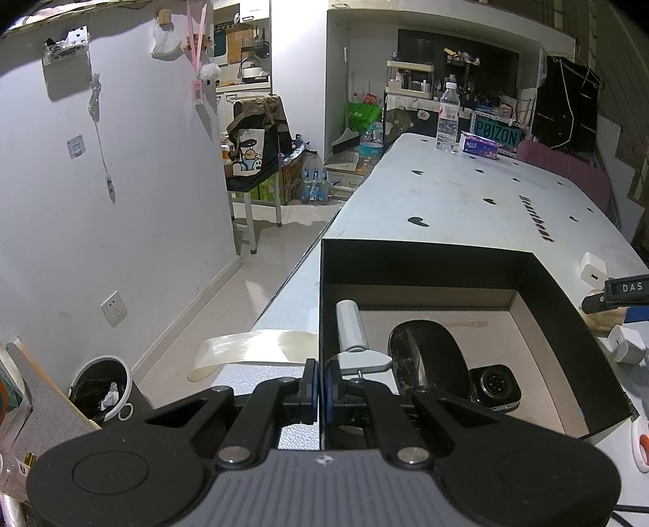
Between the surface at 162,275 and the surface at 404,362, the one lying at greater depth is the surface at 162,275.
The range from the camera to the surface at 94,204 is 25.7 inches.
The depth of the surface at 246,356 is 8.4 inches.
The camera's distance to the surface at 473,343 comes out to 9.0 inches.
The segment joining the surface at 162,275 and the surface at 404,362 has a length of 41.5 inches.
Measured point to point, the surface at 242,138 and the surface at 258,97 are 10.4 inches apart.
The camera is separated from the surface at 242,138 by 47.1 inches.
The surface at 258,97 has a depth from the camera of 48.1 inches.
